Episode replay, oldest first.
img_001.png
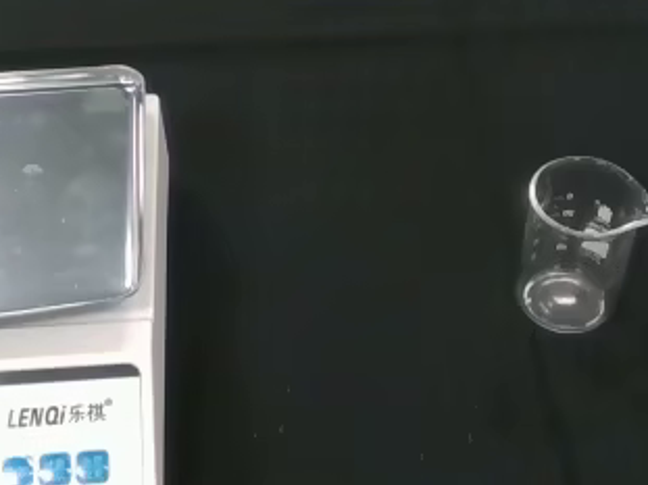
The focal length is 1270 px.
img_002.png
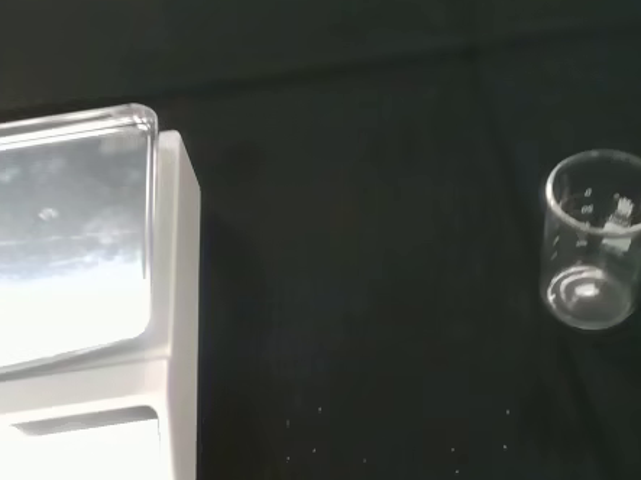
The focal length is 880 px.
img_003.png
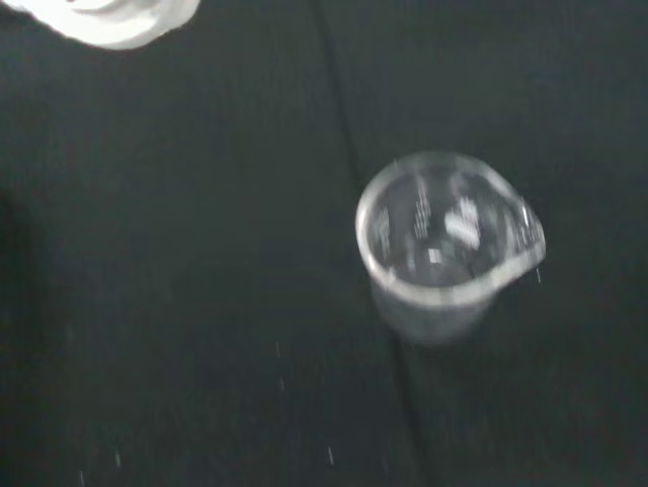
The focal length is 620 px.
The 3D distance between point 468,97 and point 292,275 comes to 4.9 inches.
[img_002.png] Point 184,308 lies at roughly 17.2 inches from the camera.
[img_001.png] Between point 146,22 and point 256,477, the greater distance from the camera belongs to point 146,22.
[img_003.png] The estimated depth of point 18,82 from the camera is 13.4 inches.
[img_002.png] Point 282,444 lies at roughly 16.6 inches from the camera.
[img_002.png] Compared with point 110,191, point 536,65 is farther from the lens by 5.4 inches.
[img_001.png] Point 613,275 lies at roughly 24.1 inches from the camera.
